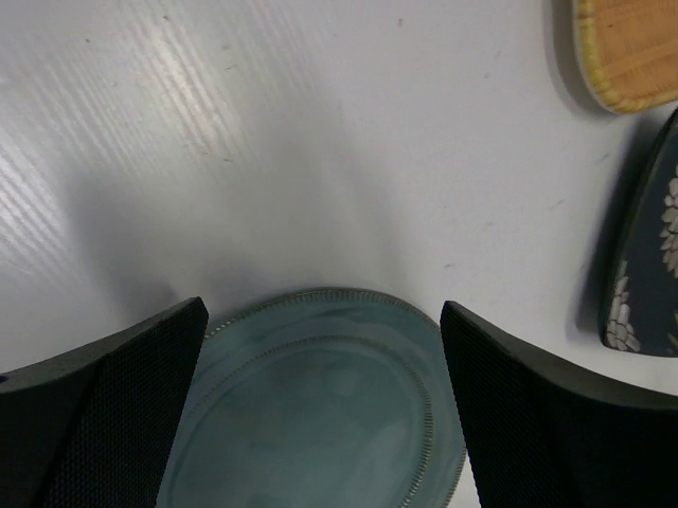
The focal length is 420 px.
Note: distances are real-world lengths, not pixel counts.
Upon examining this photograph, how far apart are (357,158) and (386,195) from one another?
2.7 cm

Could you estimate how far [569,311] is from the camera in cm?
32.5

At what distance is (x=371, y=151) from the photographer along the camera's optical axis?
0.719 feet

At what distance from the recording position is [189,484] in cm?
20.2

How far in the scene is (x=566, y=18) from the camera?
0.851ft

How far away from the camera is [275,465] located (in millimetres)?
228

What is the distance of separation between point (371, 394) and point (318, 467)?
0.052 meters

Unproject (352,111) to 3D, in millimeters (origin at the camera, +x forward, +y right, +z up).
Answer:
(210, 7, 73)

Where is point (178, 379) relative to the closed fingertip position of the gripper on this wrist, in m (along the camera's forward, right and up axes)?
(-0.024, -0.043, -0.020)

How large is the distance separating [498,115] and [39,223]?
0.245 m

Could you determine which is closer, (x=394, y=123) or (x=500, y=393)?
(x=500, y=393)

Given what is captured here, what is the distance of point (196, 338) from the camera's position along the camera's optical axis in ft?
0.464

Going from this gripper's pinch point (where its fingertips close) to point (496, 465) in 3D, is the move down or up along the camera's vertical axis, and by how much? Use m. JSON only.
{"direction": "down", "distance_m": 0.031}

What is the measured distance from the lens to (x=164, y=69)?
168 mm

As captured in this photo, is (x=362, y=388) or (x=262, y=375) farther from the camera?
(x=362, y=388)

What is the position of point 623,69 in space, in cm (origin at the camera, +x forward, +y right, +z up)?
(27.0, 18.8, 12.4)

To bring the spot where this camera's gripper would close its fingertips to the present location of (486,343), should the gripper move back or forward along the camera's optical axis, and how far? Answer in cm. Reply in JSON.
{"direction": "back", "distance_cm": 4.6}

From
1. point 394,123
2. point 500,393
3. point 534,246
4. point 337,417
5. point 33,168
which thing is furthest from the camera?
point 534,246

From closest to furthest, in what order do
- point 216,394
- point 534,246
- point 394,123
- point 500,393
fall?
point 500,393
point 216,394
point 394,123
point 534,246

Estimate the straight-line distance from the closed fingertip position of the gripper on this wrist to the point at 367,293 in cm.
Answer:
7.7

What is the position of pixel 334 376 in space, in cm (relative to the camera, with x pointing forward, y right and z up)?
(23.3, -0.2, -6.7)

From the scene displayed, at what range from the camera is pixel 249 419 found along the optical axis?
0.213 meters

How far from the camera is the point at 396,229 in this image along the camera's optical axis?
0.777 ft

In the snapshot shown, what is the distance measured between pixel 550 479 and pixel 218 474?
0.606ft

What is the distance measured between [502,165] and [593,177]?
94 millimetres

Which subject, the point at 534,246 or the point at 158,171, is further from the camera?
the point at 534,246

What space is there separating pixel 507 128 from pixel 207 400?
0.764ft
